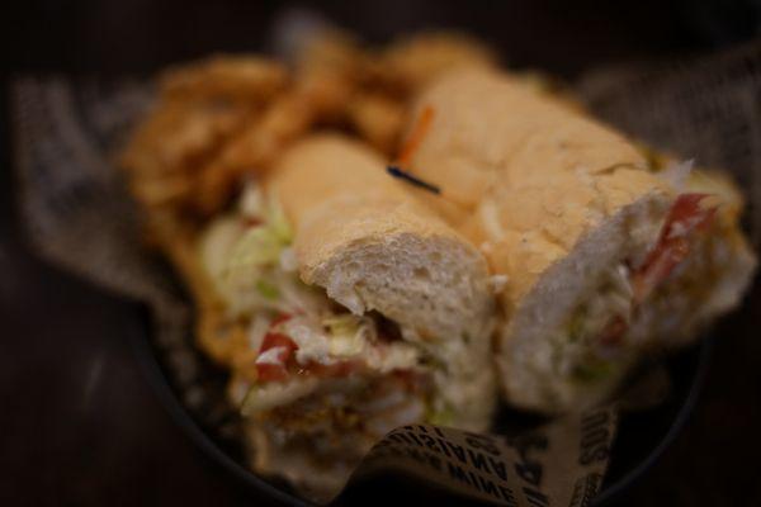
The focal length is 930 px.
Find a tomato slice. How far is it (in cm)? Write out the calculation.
Location: (671, 242)
Edge pixels: (634, 301), (704, 194)
Size in the image = sqrt((704 - 634)**2 + (301 - 194)**2) = 128 px
True size ~ 4.6 cm
Distance from the camera = focal length * true size / size in the image = 930 * 4.6 / 128 = 33.4 cm
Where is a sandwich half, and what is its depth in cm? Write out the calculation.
Location: (343, 314)
Edge pixels: (307, 140), (368, 449)
Size in the image = sqrt((368 - 307)**2 + (449 - 140)**2) = 315 px
True size ~ 11.7 cm
Distance from the camera = focal length * true size / size in the image = 930 * 11.7 / 315 = 34.5 cm
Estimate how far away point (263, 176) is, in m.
0.420
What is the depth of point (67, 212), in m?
0.439
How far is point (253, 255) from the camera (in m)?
0.370
